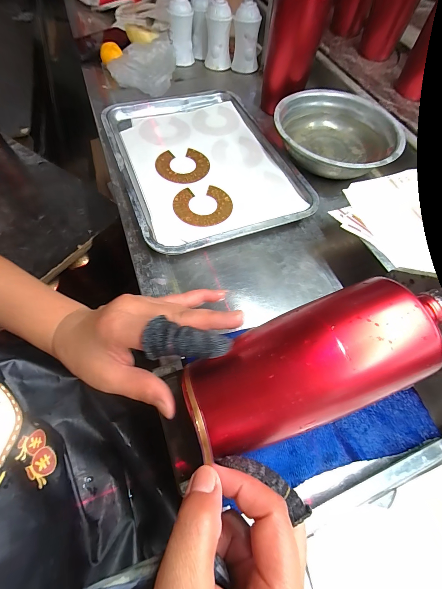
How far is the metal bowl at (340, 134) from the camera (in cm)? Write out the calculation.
Endpoints: (279, 134), (405, 134)
Actual size ≈ 20.7 cm
Size in pixels = 405 - 279 = 126 px
Focal length ≈ 270 px
Distance from the camera = focal length × actual size / size in pixels = 270 × 20.7 / 126 = 44.4 cm
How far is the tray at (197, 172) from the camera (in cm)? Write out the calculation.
Endpoints: (143, 239), (315, 190)
Actual size ≈ 28.4 cm
Size in pixels = √((315 - 143)² + (239 - 190)²) = 179 px
Distance from the camera = focal length × actual size / size in pixels = 270 × 28.4 / 179 = 42.8 cm
